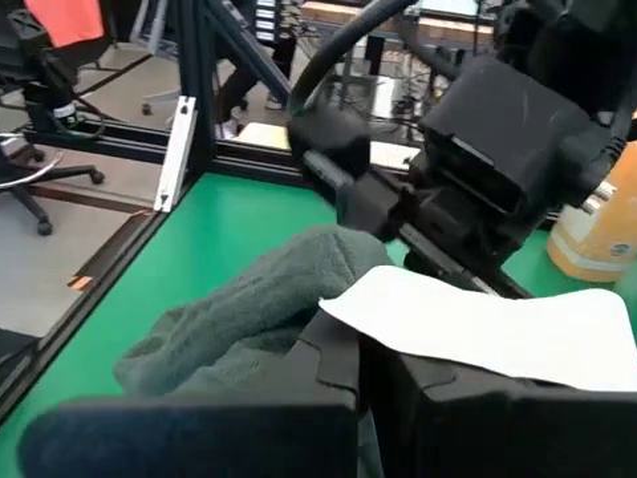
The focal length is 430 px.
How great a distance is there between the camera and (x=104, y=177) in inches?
87.16

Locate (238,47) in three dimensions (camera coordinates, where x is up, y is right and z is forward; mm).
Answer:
(230, -96, 515)

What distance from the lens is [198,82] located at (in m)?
0.549

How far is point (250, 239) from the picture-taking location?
0.513 meters

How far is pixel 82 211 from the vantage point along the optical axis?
196.5 cm

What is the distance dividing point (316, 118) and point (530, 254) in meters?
0.414

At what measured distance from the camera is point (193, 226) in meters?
0.525

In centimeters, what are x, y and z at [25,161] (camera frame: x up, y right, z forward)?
(38.1, -143.7, 208.7)

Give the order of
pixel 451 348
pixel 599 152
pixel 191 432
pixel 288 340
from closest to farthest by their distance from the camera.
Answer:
pixel 191 432 < pixel 451 348 < pixel 288 340 < pixel 599 152

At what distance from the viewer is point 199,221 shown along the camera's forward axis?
0.534m

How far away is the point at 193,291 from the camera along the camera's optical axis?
44.1 centimetres

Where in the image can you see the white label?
(487,325)

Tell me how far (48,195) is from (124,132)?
5.586 feet

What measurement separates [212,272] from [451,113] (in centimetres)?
34.6

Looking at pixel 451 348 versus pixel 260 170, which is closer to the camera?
pixel 451 348

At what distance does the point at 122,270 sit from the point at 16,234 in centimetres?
173.3

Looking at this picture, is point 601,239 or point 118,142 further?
point 118,142

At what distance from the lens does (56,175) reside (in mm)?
2064
